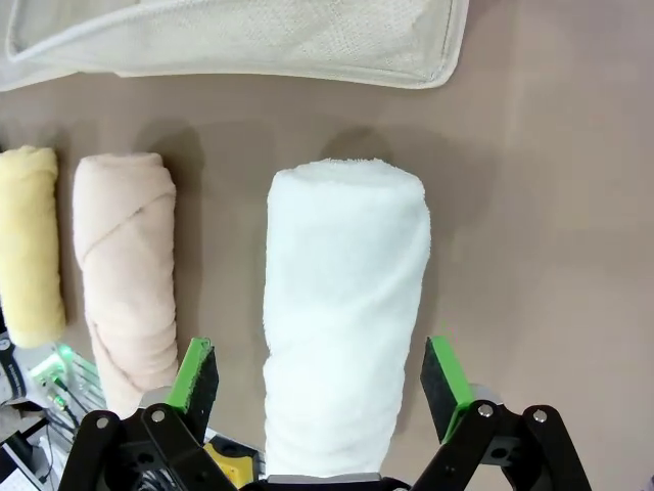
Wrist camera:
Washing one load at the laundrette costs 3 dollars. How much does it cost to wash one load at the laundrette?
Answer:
Washing one load costs 3 dollars.
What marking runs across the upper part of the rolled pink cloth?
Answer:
a diagonal fold line
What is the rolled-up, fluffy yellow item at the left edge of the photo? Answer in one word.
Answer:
Towel
How far is the spot at (342, 308) located from the point at (598, 309)? Round it.
Answer:
Approximately 7 inches
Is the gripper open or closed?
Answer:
The gripper is open.
